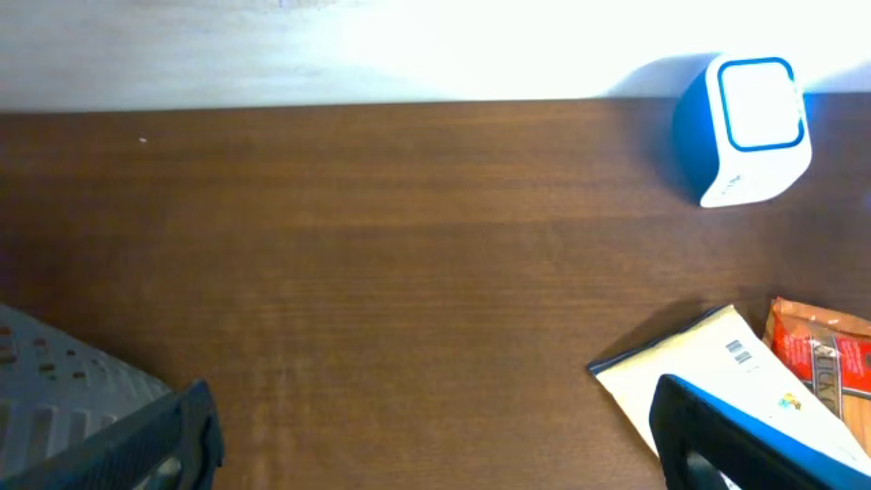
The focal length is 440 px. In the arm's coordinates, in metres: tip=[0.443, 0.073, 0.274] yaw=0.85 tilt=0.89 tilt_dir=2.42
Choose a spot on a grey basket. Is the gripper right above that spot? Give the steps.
Grey basket: pixel (71, 388)
Going straight down, the gripper lands at: (431, 438)
Error right in the picture ≈ -0.180 m
Error up in the picture ≈ 0.015 m
Picture right, in the arm's axes = (cos(yaw), sin(yaw)) = (cos(0.85), sin(0.85)) = (0.660, 0.751)
Picture up, in the arm's axes = (-sin(yaw), cos(yaw)) = (-0.751, 0.660)
Move = error right × picture right + error up × picture up = -0.180 × (0.660, 0.751) + 0.015 × (-0.751, 0.660) = (-0.130, -0.125) m
Goal = tip + move = (0.443, 0.073) + (-0.130, -0.125) = (0.313, -0.052) m
Distance to move = √((-0.130)² + (-0.125)²) = 0.180 m
Lined up (within 0.02 m)? 0.180 ≥ 0.02, so no
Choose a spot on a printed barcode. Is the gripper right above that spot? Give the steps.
Printed barcode: pixel (736, 349)
Going straight down, the gripper lands at: (431, 438)
Error right in the picture ≈ 0.242 m
Error up in the picture ≈ 0.067 m
Picture right, in the arm's axes = (cos(yaw), sin(yaw)) = (cos(0.85), sin(0.85)) = (0.660, 0.751)
Picture up, in the arm's axes = (-sin(yaw), cos(yaw)) = (-0.751, 0.660)
Move = error right × picture right + error up × picture up = 0.242 × (0.660, 0.751) + 0.067 × (-0.751, 0.660) = (0.109, 0.226) m
Goal = tip + move = (0.443, 0.073) + (0.109, 0.226) = (0.552, 0.299) m
Distance to move = √(0.109² + 0.226²) = 0.251 m
Lined up (within 0.02 m)? 0.251 ≥ 0.02, so no
